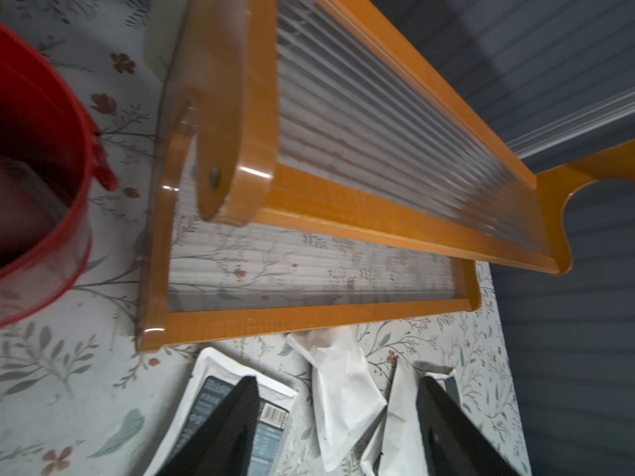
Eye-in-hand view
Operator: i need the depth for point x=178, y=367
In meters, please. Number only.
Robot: 0.200
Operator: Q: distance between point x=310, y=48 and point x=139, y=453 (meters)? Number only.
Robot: 0.244
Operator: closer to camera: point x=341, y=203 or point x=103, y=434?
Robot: point x=341, y=203
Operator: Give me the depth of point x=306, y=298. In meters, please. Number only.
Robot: 0.279
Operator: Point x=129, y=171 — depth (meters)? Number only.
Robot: 0.208
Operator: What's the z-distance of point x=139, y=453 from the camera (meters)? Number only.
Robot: 0.177
